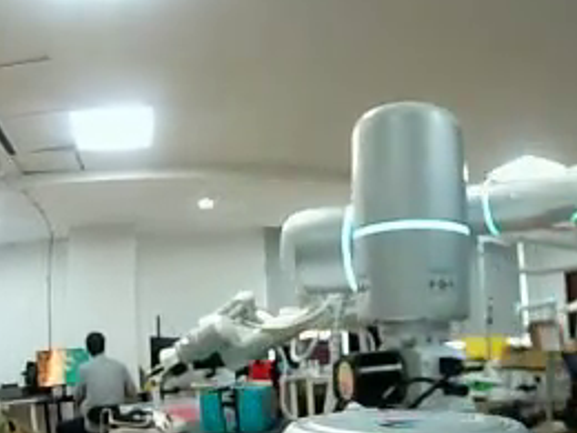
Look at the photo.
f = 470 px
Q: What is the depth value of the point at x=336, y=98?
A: 3.12 m or so.
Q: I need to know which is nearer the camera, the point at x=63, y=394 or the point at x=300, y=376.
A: Pretty sure it's the point at x=63, y=394.
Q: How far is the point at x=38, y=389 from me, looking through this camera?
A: Close to 4.08 m.
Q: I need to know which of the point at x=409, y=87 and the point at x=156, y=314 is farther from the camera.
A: That's the point at x=156, y=314.
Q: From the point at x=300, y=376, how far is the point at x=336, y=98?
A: 2.94 m or so.
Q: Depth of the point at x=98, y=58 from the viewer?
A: The camera is 2.48 m from the point at x=98, y=58.
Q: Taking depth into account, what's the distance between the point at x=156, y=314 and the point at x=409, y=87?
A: I'd say 3.30 m.
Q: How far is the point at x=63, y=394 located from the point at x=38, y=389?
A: My estimate is 0.31 m.
